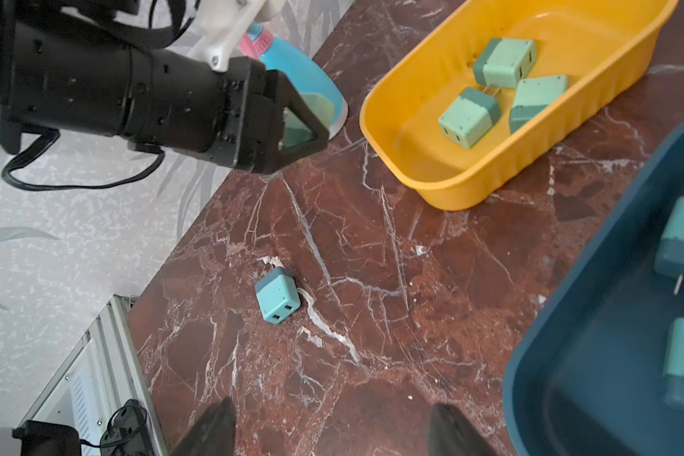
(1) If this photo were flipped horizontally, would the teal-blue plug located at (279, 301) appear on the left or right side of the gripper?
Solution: right
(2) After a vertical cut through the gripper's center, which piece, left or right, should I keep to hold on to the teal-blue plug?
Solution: left
